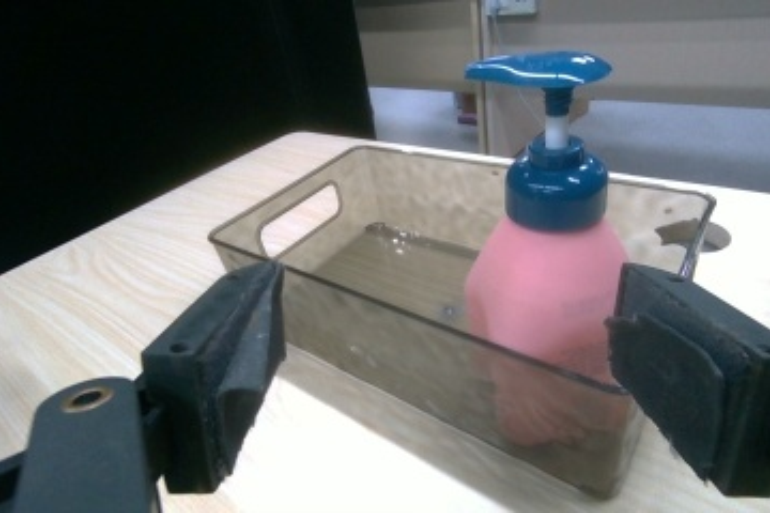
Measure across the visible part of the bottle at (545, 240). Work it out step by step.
Physical size: about 15.5 cm
Opposite edges: (543, 441), (547, 52)
Size in the image = sqrt((547 - 543)^2 + (441 - 52)^2) = 389 px
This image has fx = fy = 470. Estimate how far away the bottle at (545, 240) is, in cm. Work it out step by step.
Depth = focal length * physical size / size in the image = 470 * 15.5 / 389 = 18.7 cm
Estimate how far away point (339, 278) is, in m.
0.366
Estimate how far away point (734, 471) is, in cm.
6.9
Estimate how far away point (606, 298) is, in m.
0.175
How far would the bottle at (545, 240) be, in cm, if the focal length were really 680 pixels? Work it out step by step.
Depth = focal length * physical size / size in the image = 680 * 15.5 / 389 = 27.1 cm
